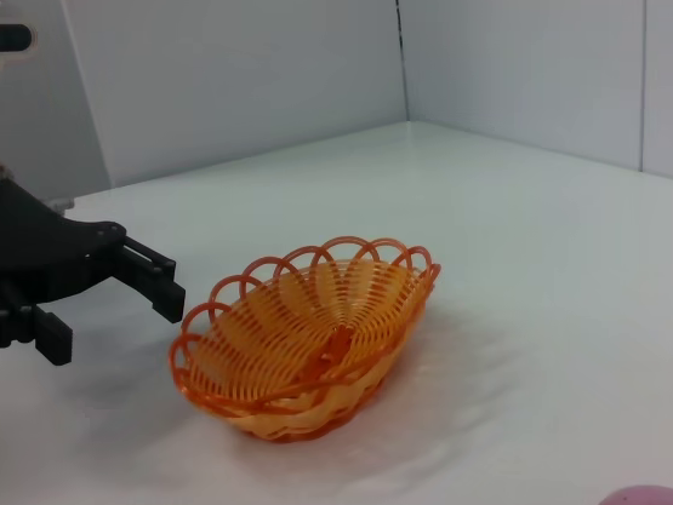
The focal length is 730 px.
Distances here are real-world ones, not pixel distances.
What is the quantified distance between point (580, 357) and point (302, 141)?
606mm

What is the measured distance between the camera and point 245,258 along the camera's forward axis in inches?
22.88

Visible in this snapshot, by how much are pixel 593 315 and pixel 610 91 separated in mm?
312

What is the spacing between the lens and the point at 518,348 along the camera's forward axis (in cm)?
40.0

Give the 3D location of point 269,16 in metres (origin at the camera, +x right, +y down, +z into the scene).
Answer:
(-0.078, -0.277, 0.864)

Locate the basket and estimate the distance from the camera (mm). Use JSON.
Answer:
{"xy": [308, 332], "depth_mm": 407}

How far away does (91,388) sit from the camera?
1.392 feet

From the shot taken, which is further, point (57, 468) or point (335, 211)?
point (335, 211)

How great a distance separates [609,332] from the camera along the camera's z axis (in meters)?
0.402

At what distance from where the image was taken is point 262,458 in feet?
1.119

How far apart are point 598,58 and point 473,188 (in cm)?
16.0

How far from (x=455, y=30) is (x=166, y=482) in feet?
2.139

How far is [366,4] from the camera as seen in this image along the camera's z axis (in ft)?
2.988

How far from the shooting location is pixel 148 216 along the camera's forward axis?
723 millimetres

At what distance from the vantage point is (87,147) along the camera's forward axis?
2.792 feet

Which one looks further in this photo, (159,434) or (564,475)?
(159,434)

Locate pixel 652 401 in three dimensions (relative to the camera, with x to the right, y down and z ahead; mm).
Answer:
(147, 69, 340)

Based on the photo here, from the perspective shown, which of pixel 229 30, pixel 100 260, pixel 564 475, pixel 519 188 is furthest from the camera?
pixel 229 30
